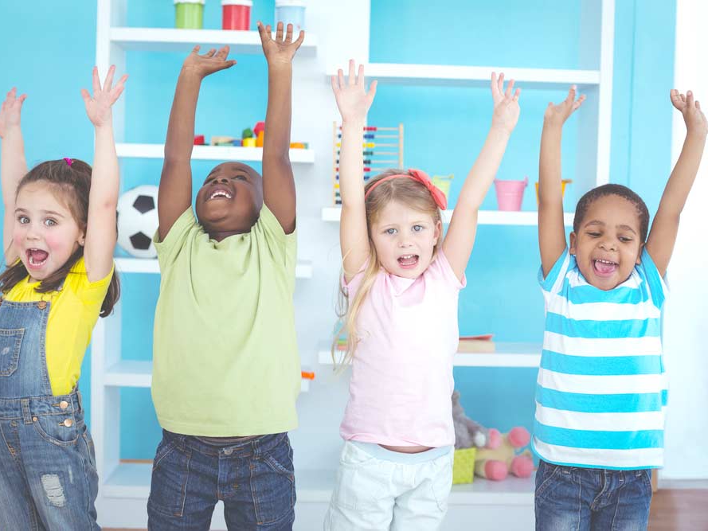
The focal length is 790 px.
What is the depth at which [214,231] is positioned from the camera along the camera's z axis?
172 centimetres

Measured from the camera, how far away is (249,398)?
1.60 metres

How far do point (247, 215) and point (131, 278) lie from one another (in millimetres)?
1434

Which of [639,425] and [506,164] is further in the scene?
[506,164]

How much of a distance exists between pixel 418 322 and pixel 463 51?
1.69 metres

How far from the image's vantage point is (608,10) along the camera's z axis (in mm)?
2575

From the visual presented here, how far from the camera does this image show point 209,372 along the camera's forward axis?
5.23 ft

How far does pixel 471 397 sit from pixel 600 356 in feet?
4.74

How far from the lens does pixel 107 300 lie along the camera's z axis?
1.84 metres

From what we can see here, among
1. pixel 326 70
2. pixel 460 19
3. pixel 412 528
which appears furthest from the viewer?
pixel 460 19

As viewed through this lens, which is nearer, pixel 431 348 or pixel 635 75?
pixel 431 348

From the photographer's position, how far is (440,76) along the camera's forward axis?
2564mm

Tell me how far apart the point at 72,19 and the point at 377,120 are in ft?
4.01

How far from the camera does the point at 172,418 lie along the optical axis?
1.62 meters

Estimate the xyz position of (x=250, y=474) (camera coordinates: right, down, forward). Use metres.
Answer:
(-0.21, 0.43, 1.62)

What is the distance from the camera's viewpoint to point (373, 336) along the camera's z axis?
1.69 m

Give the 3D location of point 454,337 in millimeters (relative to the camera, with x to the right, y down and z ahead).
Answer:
(221, 160, 1738)

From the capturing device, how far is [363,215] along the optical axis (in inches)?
67.4

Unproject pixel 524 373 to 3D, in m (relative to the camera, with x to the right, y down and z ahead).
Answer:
(0.67, 0.43, 3.10)

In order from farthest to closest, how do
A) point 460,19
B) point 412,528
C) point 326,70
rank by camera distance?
point 460,19 → point 326,70 → point 412,528

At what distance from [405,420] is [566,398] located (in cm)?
36

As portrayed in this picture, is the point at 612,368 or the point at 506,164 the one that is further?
the point at 506,164

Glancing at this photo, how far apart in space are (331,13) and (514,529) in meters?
1.81
